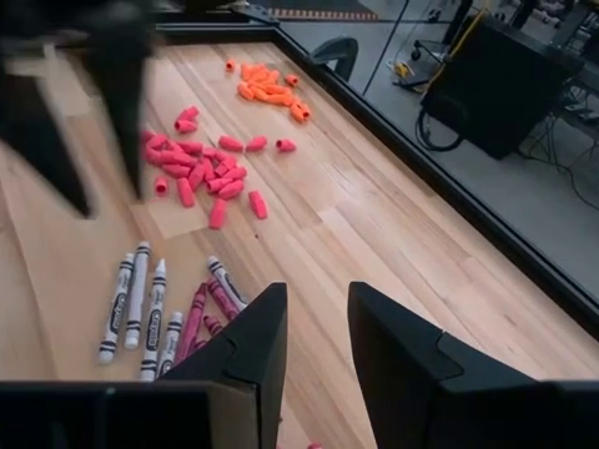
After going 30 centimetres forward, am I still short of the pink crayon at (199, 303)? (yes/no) no
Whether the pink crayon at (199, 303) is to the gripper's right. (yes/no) no
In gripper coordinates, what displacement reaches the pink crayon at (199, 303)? left 6.8 centimetres / down 8.9 centimetres / forward 14.3 centimetres
